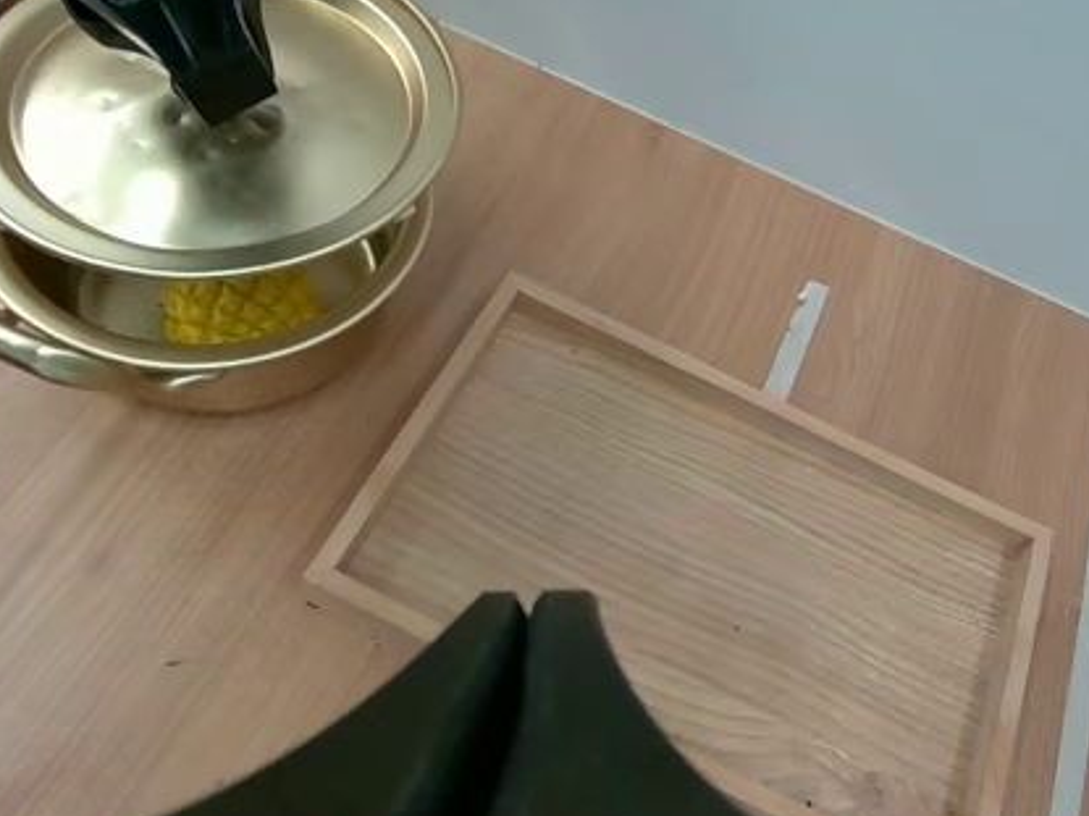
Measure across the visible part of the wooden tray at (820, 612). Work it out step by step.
Real size ≈ 26.0 cm
Edge pixels: (412, 416), (1014, 737)
Size in the image = sqrt((1014 - 412)^2 + (737 - 416)^2) = 682 px
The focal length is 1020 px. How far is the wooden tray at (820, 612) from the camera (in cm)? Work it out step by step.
Depth = focal length * real size / size in the image = 1020 * 26.0 / 682 = 38.9 cm
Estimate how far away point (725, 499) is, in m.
0.424
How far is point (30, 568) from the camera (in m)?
0.361
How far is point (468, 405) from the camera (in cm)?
42.3
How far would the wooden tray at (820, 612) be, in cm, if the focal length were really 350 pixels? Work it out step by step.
Depth = focal length * real size / size in the image = 350 * 26.0 / 682 = 13.3 cm
